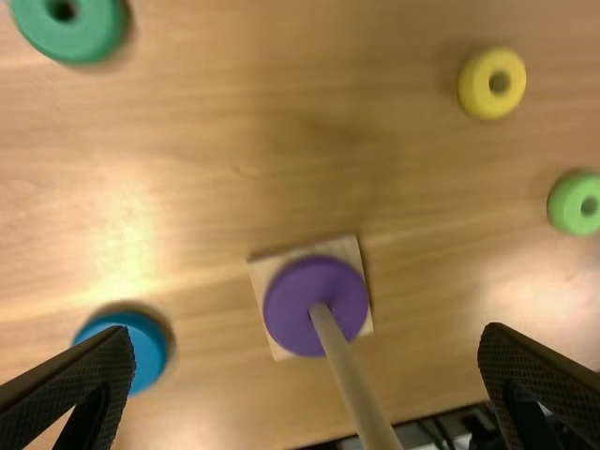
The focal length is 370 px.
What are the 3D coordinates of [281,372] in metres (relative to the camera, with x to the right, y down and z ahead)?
(-0.018, 0.128, 0.313)

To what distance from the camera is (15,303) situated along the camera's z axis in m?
0.261

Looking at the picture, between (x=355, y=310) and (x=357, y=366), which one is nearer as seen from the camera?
(x=357, y=366)

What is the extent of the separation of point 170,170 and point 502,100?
0.808ft

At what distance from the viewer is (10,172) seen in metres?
0.240

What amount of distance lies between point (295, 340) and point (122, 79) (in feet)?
0.704

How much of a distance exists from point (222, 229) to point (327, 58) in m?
0.145

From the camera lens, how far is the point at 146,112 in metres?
0.246

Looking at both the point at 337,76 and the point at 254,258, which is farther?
the point at 254,258

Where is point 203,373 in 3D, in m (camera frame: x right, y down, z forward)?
(-0.082, 0.124, 0.300)

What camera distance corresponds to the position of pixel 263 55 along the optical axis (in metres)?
0.250

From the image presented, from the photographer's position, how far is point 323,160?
0.904ft

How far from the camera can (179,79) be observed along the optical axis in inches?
9.63

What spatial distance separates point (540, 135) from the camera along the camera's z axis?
30.2 centimetres

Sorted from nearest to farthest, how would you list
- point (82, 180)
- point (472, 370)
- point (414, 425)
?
1. point (82, 180)
2. point (472, 370)
3. point (414, 425)

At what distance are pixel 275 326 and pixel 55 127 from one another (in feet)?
0.653

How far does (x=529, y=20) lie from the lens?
0.908 feet

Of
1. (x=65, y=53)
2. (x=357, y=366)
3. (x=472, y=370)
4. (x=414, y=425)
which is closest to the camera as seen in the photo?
(x=357, y=366)

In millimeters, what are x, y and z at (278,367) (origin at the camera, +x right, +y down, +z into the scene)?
(-21, 122, 311)

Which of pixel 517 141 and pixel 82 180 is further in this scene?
pixel 517 141

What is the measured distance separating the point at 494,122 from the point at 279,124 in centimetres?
17.3

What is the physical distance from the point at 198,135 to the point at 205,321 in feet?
0.469

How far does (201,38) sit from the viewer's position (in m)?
0.241
